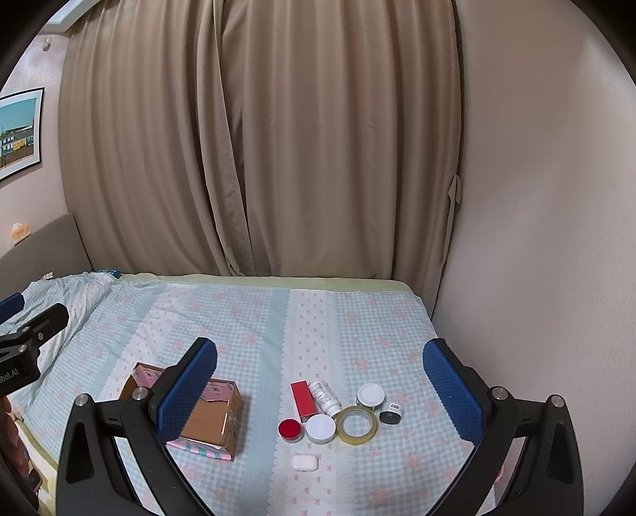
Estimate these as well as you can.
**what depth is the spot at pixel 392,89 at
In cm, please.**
67.5 centimeters

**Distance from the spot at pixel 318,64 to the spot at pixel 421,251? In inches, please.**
34.6 inches

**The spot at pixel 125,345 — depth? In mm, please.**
634 millimeters

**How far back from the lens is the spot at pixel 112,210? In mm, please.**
915 millimeters

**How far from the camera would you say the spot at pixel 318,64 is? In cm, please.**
64.5 centimeters

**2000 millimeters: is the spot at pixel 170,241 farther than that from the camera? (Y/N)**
N

